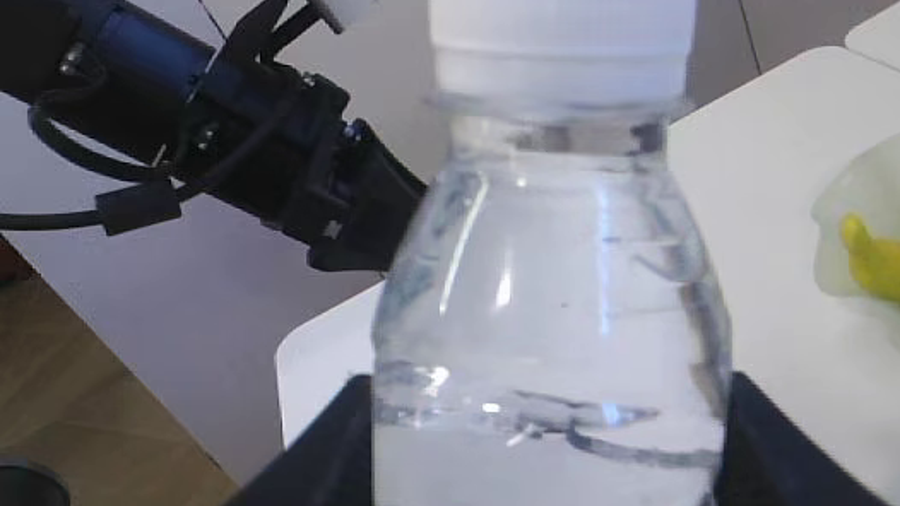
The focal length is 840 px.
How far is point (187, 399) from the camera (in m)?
1.461
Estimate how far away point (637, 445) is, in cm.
9.8
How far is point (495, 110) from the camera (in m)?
0.096
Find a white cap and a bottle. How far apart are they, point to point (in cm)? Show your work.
White cap: at (538, 17), depth: about 9.1 cm
Bottle: at (553, 329), depth: about 9.7 cm
Difference across the image: about 3.5 cm
Depth difference = 9.7 - 9.1 = 0.6 cm
Total distance = sqrt(difference across the image^2 + depth difference^2) = sqrt(3.5^2 + 0.6^2) = 3.6 cm
